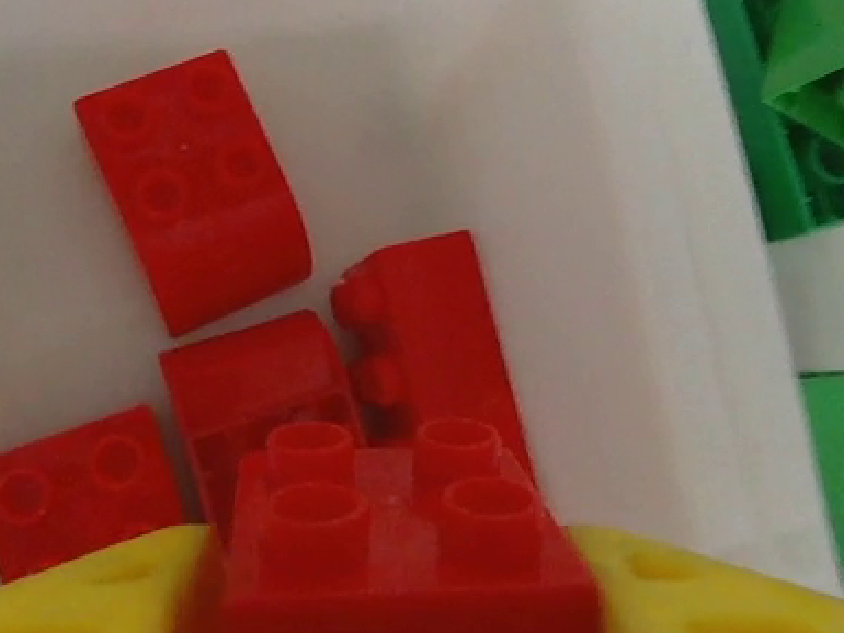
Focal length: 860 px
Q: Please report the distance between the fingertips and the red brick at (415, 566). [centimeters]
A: 2.2
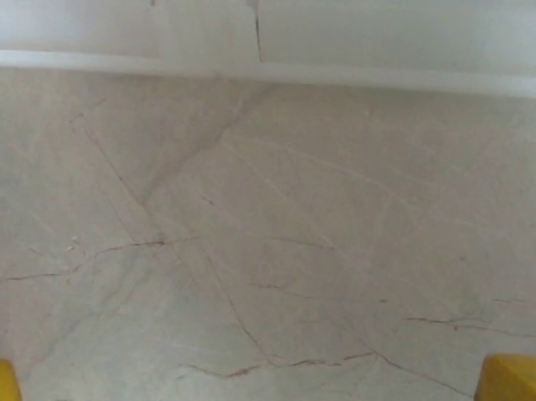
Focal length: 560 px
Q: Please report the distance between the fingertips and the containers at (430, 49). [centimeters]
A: 10.0
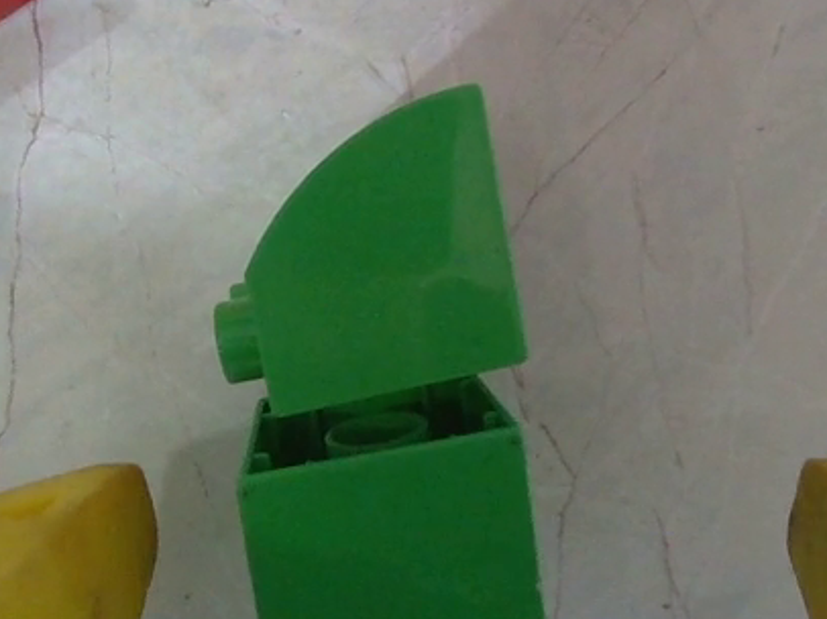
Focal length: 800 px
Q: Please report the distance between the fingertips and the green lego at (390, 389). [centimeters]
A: 1.9
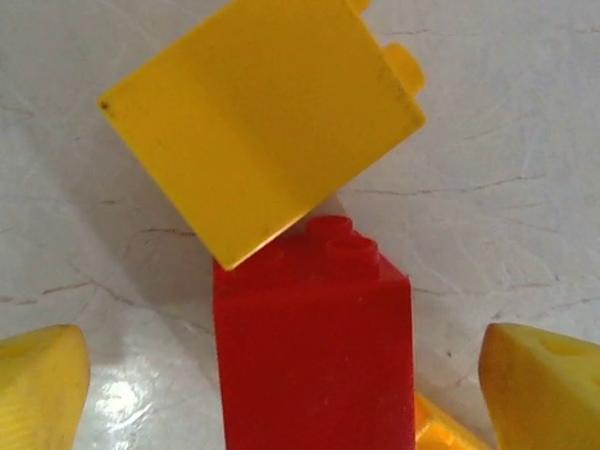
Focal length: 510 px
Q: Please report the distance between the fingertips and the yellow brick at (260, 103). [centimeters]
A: 4.8
